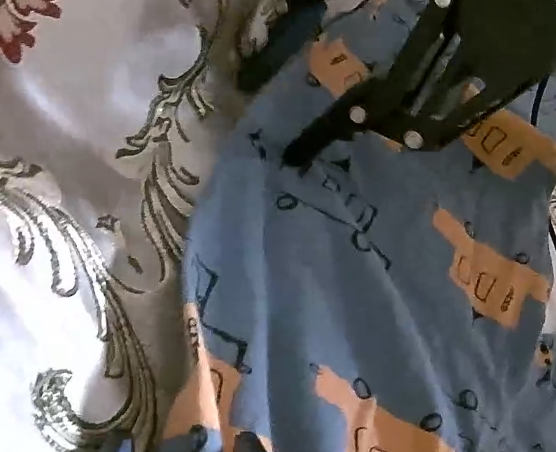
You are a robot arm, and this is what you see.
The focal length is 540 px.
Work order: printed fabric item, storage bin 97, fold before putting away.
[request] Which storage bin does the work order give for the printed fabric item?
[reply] Bin 97
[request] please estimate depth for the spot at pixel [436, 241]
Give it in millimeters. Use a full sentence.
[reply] The spot at pixel [436, 241] is at a depth of 278 millimetres.
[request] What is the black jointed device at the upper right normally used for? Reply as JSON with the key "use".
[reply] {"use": "gripping and picking up objects"}
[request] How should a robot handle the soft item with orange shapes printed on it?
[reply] Pinch a fold and lift gently
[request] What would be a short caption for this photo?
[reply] Gripper reaching over blue printed cloth
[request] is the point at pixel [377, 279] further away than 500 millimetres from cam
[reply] No
